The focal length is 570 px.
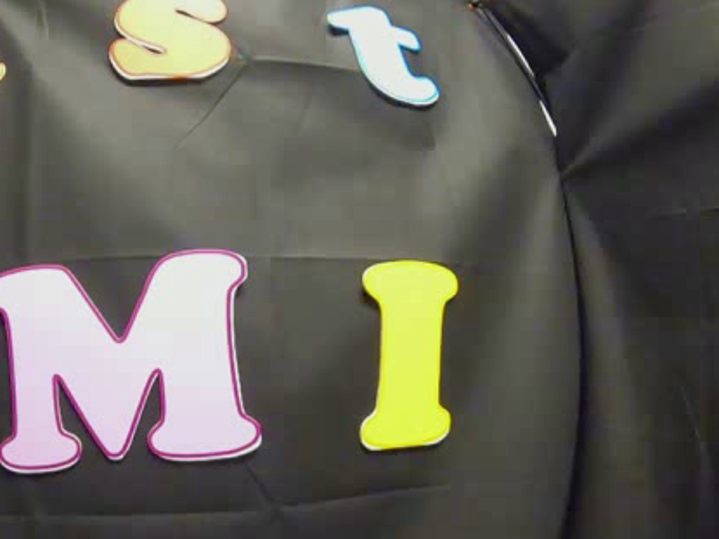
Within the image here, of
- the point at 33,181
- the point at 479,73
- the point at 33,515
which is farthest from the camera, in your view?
the point at 479,73

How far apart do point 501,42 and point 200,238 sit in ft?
2.973

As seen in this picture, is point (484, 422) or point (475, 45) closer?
point (484, 422)

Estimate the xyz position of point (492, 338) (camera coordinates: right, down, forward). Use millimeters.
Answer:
(227, 120, 944)

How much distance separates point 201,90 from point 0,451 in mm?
699

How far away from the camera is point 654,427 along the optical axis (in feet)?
2.803

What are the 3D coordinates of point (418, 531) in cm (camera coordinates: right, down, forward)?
(11.2, 44.6, 79.1)

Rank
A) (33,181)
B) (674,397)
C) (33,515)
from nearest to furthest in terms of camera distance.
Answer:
(33,515) < (33,181) < (674,397)

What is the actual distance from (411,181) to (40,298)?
24.68 inches

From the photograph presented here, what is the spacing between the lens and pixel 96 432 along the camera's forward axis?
64.1cm

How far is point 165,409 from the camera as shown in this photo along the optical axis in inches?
27.12

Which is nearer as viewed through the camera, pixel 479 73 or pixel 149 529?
pixel 149 529

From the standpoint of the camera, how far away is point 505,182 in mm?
1058

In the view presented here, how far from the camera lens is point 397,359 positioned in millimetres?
854

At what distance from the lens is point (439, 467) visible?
0.835m

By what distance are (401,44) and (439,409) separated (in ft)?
2.659

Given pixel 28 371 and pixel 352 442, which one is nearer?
pixel 28 371

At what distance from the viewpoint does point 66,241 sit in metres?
0.706

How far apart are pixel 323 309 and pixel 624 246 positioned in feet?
1.912

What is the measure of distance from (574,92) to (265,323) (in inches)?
33.76

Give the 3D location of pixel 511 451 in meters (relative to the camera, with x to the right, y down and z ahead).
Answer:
(0.273, 0.328, 0.903)

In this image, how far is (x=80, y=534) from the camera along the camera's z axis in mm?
588

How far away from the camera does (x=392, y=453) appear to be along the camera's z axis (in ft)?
2.649
